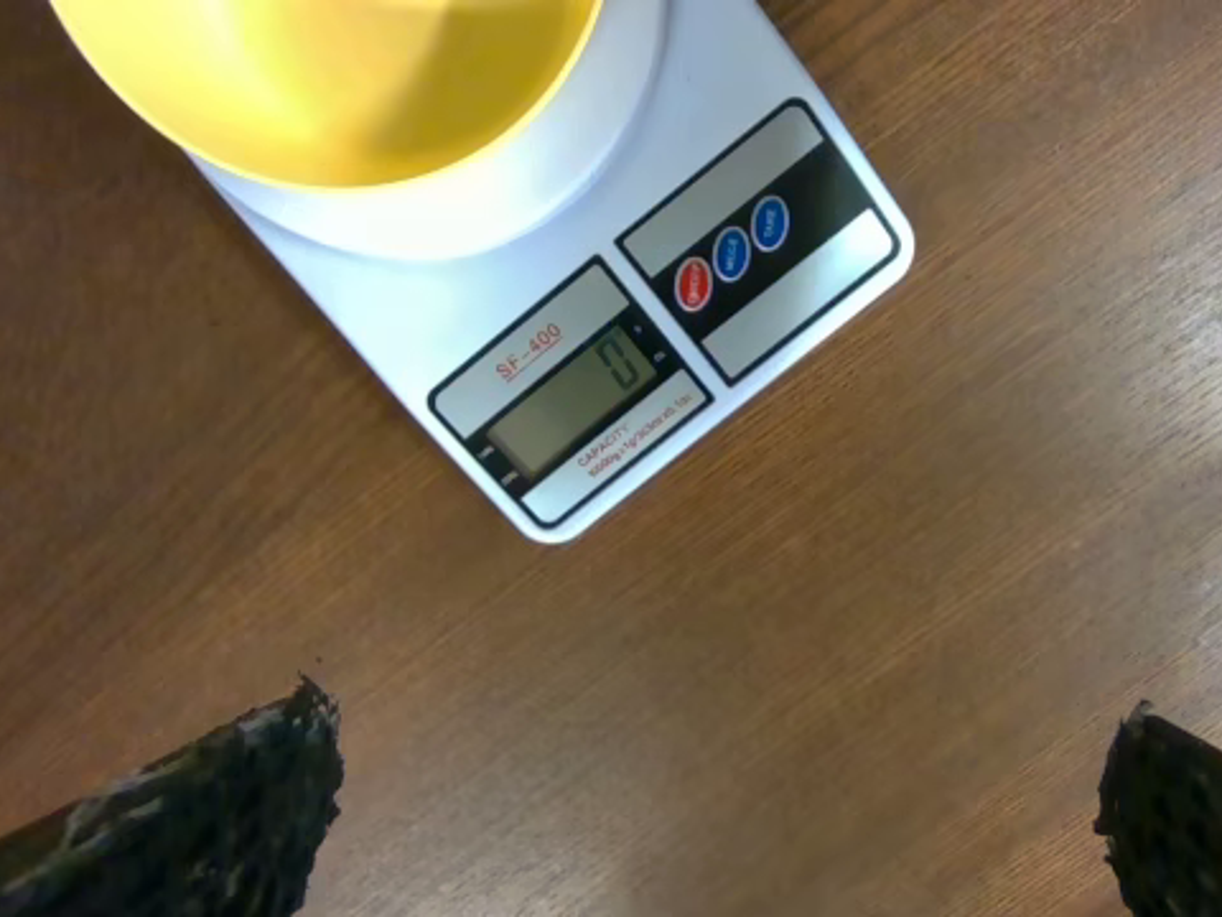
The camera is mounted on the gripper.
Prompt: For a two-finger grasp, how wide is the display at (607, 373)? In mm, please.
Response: 19 mm

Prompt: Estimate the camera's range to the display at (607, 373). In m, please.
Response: 0.250 m

